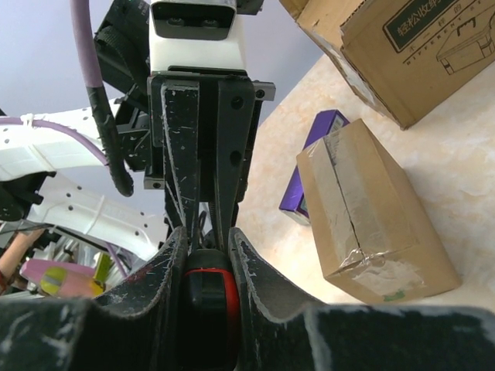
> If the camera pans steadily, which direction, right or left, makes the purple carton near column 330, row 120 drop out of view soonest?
Left
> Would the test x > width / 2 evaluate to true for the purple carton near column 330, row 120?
Yes
